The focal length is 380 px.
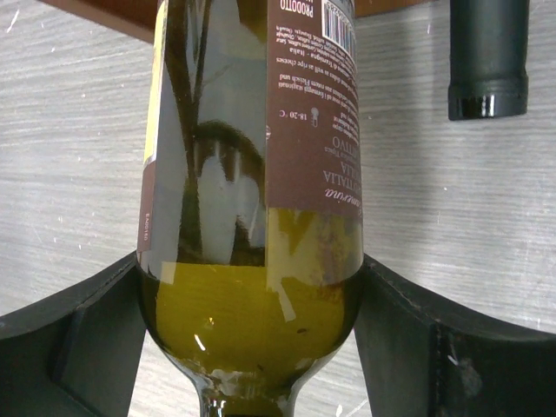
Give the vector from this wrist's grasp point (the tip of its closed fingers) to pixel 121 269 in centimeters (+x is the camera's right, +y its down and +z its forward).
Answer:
(-3.8, -0.1, -3.3)

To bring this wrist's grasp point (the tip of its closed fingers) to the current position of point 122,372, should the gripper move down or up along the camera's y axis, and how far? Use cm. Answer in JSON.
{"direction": "down", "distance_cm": 2.8}

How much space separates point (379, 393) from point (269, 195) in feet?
0.215

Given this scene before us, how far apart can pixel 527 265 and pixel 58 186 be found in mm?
353

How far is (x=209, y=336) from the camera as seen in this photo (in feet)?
0.309

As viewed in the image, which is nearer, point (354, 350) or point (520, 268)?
point (520, 268)

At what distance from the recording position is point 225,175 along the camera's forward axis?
0.099 m

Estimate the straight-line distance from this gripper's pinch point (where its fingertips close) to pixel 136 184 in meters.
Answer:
0.177

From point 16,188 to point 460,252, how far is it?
387mm

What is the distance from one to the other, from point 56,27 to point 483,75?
1.070 ft

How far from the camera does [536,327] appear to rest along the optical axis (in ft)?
0.636

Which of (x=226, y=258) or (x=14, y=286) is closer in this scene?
(x=226, y=258)

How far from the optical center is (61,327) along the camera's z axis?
7.4 centimetres

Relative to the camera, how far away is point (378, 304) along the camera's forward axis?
109 millimetres

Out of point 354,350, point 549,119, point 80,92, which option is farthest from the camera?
point 80,92

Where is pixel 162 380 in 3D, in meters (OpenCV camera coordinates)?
(-0.096, 0.142, 0.303)

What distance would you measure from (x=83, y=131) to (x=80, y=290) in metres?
0.252

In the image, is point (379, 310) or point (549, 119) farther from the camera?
point (549, 119)

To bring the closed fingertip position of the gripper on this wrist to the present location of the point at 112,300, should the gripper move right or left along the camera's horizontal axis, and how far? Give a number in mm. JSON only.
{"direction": "left", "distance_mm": 34}

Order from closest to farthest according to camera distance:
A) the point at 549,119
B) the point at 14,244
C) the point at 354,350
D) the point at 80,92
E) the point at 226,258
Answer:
the point at 226,258 < the point at 549,119 < the point at 354,350 < the point at 80,92 < the point at 14,244

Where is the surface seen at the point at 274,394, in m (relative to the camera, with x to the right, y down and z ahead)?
(-0.001, 0.050, 0.100)

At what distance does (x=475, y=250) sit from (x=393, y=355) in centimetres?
12.8

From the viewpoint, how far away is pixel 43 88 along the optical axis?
0.322m

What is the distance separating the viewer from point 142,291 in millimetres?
107

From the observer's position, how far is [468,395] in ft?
0.209

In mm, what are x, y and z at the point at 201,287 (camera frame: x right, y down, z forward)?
(-20, 20, 95)

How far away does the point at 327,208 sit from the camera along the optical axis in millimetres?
105
